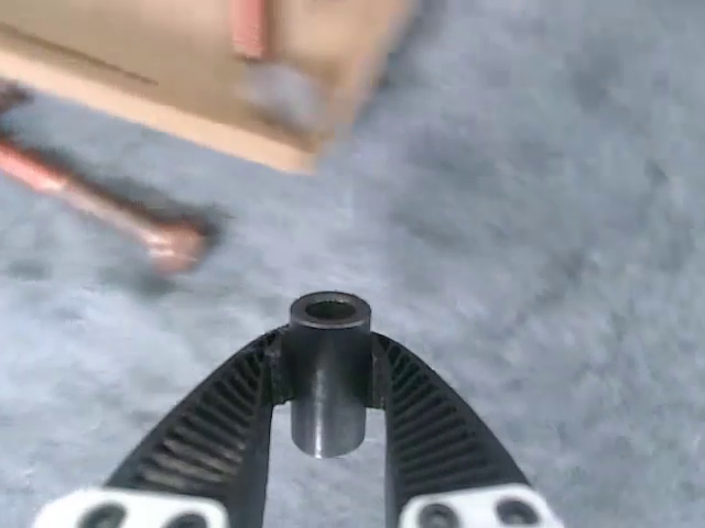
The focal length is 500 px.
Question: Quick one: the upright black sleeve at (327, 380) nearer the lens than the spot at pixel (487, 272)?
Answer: yes

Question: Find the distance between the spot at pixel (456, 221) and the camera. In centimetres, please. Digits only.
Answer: 16.3

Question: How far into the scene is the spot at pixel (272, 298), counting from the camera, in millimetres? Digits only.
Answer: 171

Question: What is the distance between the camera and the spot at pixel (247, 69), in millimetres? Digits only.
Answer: 152

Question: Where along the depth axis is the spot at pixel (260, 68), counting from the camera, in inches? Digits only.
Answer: 6.0

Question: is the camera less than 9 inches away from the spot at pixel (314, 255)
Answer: yes

